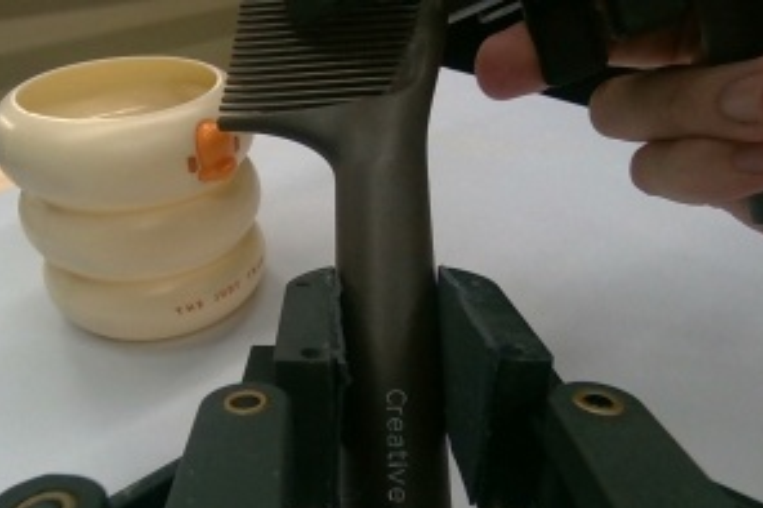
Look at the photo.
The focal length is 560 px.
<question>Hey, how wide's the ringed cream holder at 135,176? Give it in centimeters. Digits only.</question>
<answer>9.7</answer>
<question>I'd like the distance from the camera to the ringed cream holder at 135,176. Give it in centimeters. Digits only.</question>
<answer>19.8</answer>
